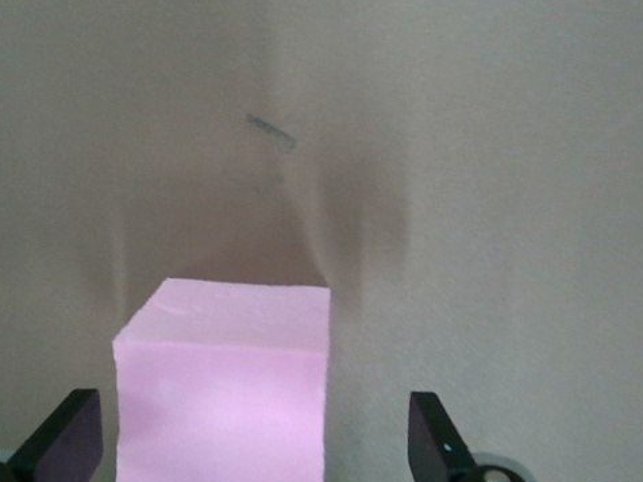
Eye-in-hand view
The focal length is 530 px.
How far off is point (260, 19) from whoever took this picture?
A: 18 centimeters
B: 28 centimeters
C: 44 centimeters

A

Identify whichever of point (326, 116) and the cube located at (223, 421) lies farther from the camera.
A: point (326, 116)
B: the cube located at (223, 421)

A

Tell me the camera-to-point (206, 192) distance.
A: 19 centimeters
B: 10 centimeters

A

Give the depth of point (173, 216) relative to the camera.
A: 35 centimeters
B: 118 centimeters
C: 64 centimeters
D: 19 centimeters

D

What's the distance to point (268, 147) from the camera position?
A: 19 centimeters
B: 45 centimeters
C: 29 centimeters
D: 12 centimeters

A

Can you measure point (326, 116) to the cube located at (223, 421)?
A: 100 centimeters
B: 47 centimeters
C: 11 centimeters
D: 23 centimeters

C

